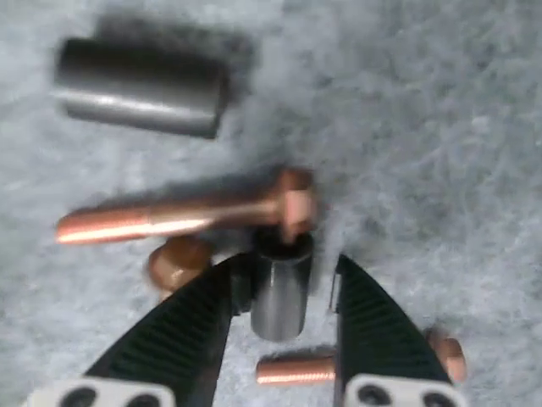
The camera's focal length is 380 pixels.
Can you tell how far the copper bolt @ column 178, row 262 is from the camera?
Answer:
0.106 m
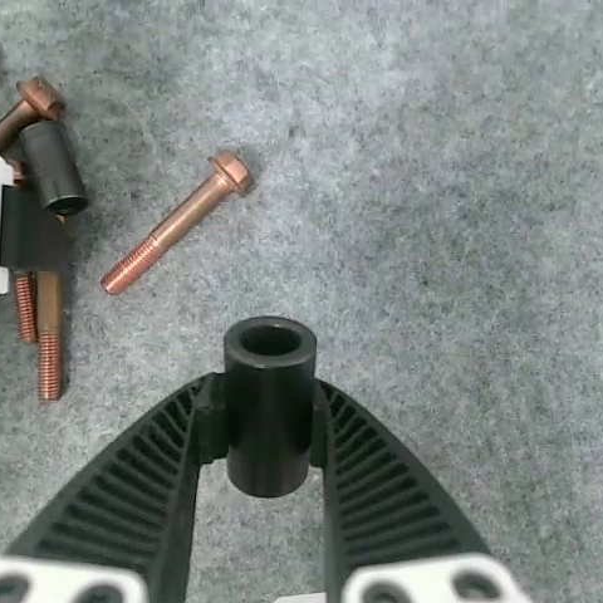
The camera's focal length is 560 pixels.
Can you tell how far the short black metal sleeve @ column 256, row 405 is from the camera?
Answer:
0.118 m
